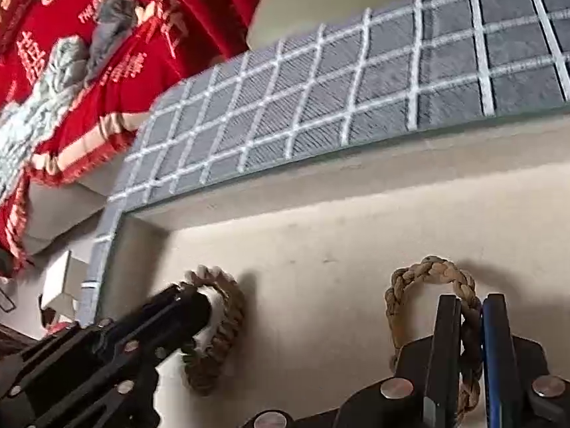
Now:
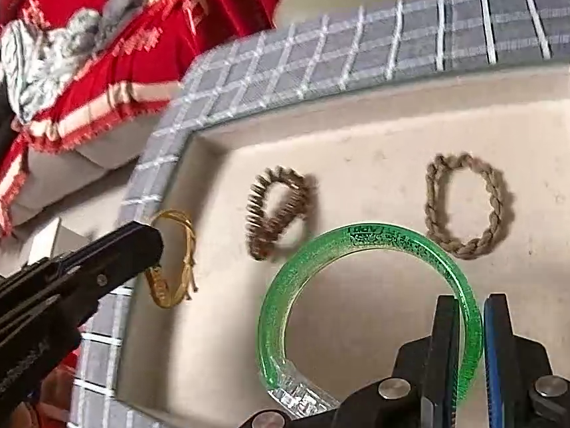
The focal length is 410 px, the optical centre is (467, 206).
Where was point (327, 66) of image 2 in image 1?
[277, 110]
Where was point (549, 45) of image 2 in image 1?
[567, 63]
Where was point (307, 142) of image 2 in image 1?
[249, 227]
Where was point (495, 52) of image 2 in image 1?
[490, 78]
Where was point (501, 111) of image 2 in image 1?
[501, 181]
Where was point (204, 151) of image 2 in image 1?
[145, 232]
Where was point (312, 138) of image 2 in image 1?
[253, 222]
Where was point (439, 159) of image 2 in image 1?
[408, 274]
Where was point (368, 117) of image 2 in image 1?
[315, 197]
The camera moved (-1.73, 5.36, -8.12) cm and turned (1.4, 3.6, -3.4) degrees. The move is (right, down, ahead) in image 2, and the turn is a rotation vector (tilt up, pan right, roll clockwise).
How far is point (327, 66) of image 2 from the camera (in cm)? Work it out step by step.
In image 1: (277, 110)
Lens distortion: too large to triangulate
Depth by eye ≈ 32.2 cm
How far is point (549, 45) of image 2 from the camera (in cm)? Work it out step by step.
In image 1: (567, 63)
Lens distortion: too large to triangulate
Depth by eye ≈ 28.1 cm
